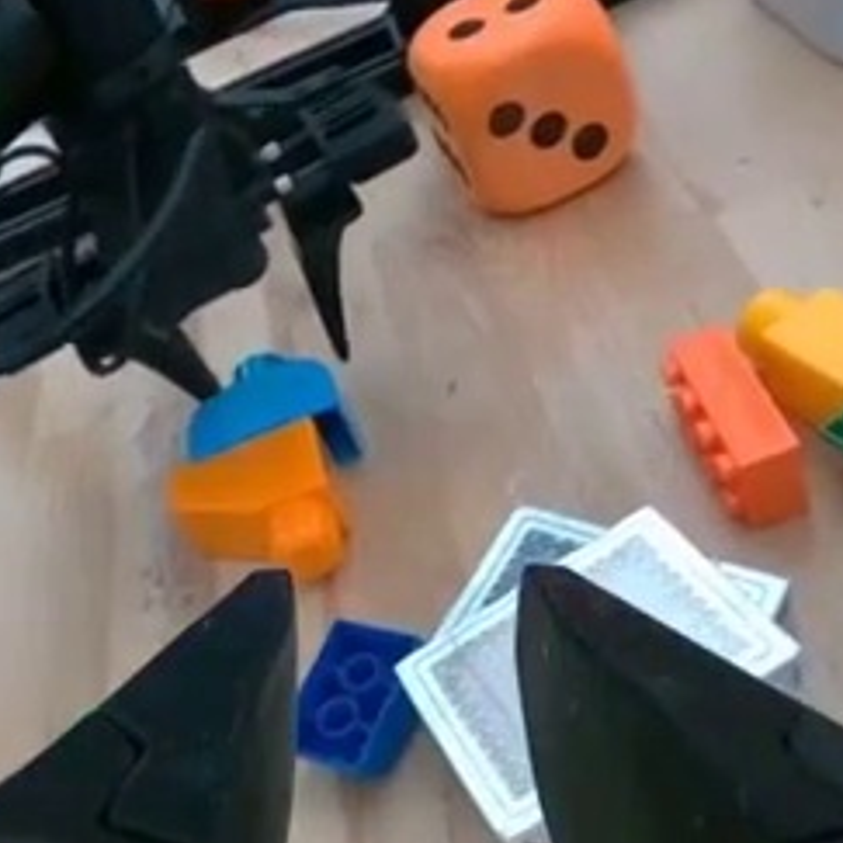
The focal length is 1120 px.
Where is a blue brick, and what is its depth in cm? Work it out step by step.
Position in the image: (352, 705)
Edge pixels: (340, 773), (377, 628)
Span in the image = √((377 - 340)² + (773 - 628)²) = 150 px
Real span ≈ 4.7 cm
Depth = focal length × real span / span in the image = 1120 × 4.7 / 150 = 35.1 cm
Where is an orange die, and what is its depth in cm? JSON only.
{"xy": [522, 81], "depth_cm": 47.3}
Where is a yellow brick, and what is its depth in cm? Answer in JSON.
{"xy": [830, 345], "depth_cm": 35.5}
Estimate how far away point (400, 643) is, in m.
0.355
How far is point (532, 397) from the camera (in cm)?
43.6
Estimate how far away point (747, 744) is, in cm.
6.8
